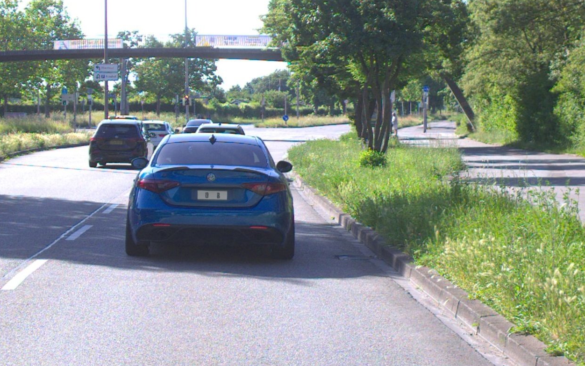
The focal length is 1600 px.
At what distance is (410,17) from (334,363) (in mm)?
27661

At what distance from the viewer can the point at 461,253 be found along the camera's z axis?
1424 cm

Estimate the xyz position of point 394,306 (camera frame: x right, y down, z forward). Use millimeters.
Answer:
(856, 1037, 13556)

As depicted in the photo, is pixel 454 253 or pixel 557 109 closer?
pixel 454 253

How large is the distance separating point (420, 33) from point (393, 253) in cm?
2000

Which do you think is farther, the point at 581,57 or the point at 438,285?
the point at 581,57

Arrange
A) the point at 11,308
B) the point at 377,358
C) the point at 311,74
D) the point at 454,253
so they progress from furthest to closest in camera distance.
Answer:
1. the point at 311,74
2. the point at 454,253
3. the point at 11,308
4. the point at 377,358

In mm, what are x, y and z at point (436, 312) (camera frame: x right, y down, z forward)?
(1186, 1067, 13308)

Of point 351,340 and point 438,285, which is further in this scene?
point 438,285

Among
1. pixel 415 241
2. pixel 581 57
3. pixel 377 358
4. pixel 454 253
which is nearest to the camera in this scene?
pixel 377 358

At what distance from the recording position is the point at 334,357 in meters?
10.6

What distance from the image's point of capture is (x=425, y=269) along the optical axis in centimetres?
1594

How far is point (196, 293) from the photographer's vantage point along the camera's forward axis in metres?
14.4

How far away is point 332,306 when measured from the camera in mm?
13600

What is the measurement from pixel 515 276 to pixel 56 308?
3736 millimetres

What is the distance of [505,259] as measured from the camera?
43.5ft

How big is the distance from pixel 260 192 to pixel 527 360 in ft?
21.9

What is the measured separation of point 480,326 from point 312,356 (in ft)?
6.47

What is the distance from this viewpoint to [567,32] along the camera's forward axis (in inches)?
3007

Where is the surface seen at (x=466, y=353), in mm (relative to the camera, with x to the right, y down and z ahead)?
(1184, 1149, 10980)

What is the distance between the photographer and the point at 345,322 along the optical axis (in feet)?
41.1

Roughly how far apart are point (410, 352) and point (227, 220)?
5.89m

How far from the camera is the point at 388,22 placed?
3826 cm
